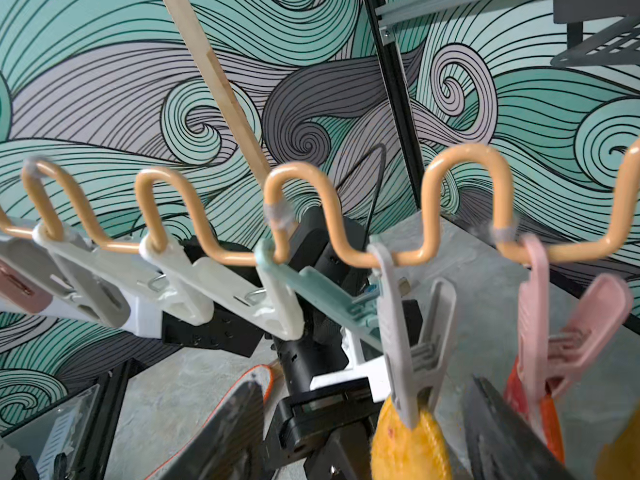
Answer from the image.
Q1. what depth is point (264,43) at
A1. That's 61.0 cm.

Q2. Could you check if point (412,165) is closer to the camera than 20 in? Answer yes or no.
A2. no

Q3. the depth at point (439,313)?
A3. Point (439,313) sits about 13.1 cm away.

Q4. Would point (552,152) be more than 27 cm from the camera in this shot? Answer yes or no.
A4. yes

